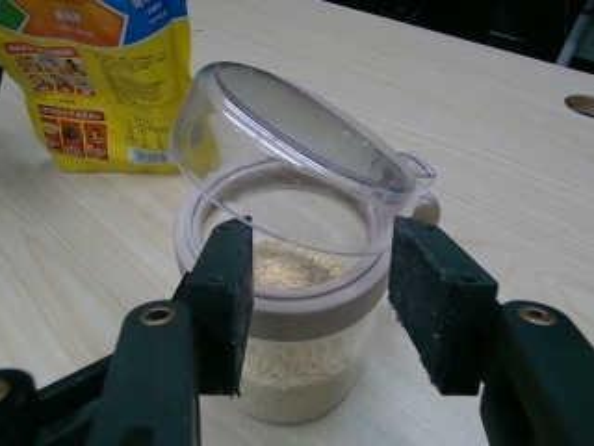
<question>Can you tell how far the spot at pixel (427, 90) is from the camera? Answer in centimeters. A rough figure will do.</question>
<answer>The depth is 42 cm.</answer>
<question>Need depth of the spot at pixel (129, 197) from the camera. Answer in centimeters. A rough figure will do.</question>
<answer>29 cm from the camera.</answer>
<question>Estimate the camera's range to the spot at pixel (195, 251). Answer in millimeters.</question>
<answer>115 mm.</answer>
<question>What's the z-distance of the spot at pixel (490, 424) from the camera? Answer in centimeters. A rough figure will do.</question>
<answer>I'd estimate 7 cm.</answer>
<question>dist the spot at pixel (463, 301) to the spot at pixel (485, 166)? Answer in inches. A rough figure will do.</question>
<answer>That's roughly 11 in.</answer>
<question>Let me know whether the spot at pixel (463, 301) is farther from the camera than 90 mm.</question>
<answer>No.</answer>
